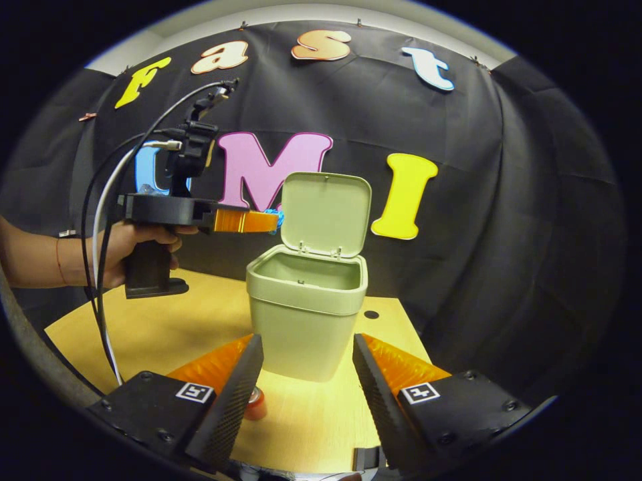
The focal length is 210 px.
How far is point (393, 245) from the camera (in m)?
0.639
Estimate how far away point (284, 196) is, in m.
0.450
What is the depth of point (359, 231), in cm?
44.1
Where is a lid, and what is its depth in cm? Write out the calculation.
Position in the image: (324, 198)
Opposite edges: (283, 210), (367, 217)
Apparent span = sqrt((367 - 283)^2 + (217 - 210)^2) = 84 px
True span ≈ 18.3 cm
Depth = focal length * true span / apparent span = 210 * 18.3 / 84 = 45.8 cm
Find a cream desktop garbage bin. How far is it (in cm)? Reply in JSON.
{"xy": [306, 276], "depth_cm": 51.8}
